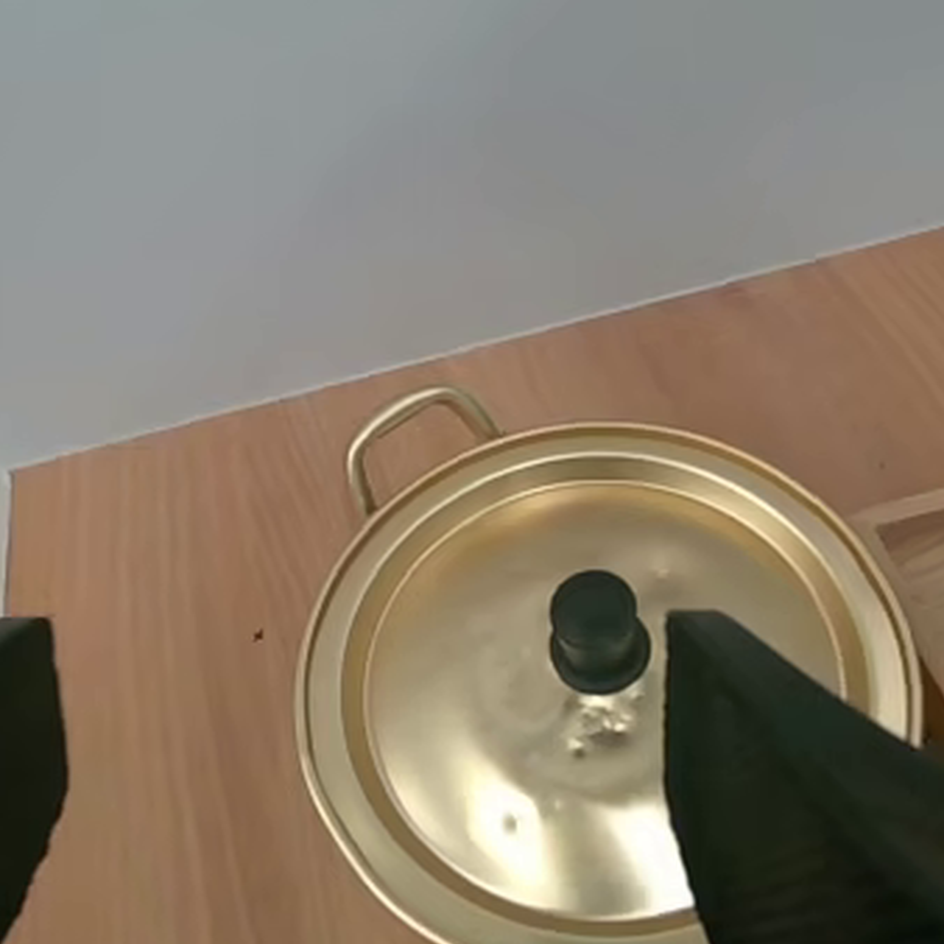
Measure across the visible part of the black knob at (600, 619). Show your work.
True size ≈ 3.4 cm
Edges: (600, 571), (600, 694)
Size in pixels = 694 - 571 = 123 px
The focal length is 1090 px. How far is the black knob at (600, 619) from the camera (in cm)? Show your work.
Depth = focal length · true size / size in pixels = 1090 · 3.4 / 123 = 30.1 cm
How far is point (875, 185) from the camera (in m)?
0.48
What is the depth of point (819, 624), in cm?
30.9
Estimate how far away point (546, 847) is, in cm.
27.5
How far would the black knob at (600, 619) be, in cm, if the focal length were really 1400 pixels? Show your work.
Depth = focal length · true size / size in pixels = 1400 · 3.4 / 123 = 38.7 cm
